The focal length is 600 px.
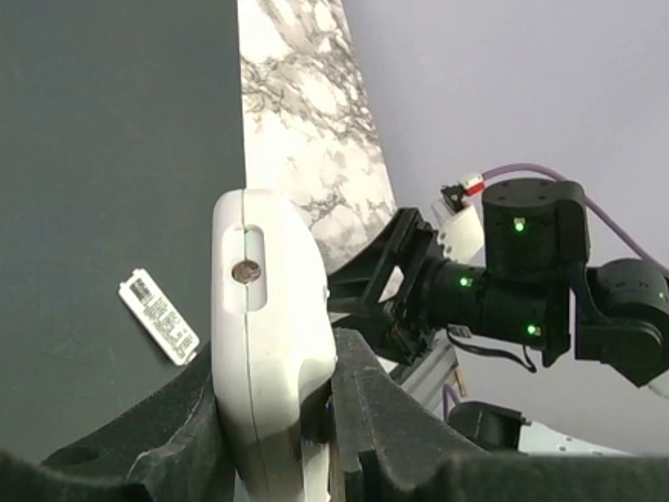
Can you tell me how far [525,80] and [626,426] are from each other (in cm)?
46.5

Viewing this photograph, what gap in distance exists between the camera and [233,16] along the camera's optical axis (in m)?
0.484

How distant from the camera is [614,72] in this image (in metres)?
0.717

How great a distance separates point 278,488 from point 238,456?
0.013 metres

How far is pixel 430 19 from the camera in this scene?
0.802m

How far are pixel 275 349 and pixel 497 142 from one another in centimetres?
74.3

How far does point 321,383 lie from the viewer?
10.6 centimetres

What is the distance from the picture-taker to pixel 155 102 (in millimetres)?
382

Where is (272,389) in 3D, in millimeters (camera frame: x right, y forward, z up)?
(-10, 96, -22)

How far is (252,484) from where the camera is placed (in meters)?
0.114

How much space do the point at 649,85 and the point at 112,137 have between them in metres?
0.621

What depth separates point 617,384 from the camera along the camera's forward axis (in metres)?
0.782

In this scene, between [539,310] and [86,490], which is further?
[539,310]

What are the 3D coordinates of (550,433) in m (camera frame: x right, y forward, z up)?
(0.198, 0.551, -0.168)

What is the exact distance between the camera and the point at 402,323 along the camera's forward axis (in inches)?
19.25

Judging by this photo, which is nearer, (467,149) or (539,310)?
(539,310)

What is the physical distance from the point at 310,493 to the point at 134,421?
50mm

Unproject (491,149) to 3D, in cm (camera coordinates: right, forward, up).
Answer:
(20.5, 79.2, 13.2)

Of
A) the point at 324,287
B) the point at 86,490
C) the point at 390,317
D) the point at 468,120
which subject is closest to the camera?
the point at 86,490

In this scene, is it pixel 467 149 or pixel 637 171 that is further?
pixel 467 149

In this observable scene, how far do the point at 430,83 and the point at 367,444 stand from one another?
78.6 cm

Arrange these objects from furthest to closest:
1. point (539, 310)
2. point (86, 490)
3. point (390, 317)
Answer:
point (390, 317)
point (539, 310)
point (86, 490)

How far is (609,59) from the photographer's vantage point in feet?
2.352
